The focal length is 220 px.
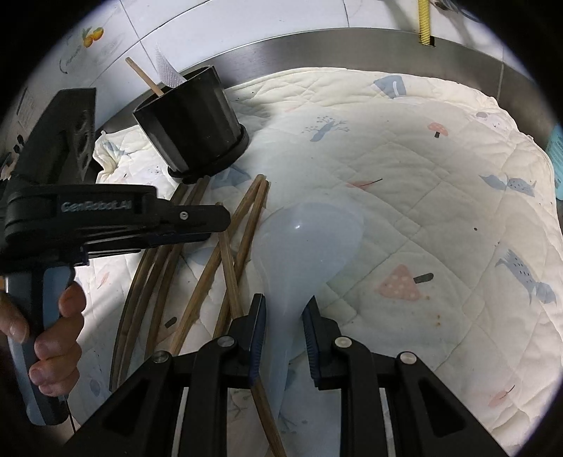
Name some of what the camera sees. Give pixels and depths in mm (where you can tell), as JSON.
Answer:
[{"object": "wooden stick", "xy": [144, 76]}, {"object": "quilted cloth", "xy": [405, 169], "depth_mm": 162}, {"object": "translucent ladle", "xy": [310, 232], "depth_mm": 152}, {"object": "steel tabletop", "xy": [317, 53]}]

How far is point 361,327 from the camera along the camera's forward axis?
0.361ft

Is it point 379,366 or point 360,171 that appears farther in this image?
point 360,171

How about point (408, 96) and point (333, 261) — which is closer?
point (333, 261)

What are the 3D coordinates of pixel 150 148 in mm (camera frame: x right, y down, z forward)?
(-267, -191, 345)

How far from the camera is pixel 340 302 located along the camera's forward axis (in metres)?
0.122

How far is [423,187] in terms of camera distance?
147 mm

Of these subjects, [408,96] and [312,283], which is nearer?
[312,283]

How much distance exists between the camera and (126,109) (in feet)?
0.913

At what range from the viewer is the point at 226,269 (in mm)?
146

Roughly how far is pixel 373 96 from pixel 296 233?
238 mm

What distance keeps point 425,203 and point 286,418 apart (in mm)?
176

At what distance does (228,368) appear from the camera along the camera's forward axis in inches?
2.62

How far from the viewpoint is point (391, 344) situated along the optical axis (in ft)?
0.327

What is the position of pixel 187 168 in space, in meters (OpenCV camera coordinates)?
(-0.106, -0.083, 0.214)

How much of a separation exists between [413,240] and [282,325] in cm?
10.2

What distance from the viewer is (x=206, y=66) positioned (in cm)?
17.4

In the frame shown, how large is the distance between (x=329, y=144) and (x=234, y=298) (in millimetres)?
172
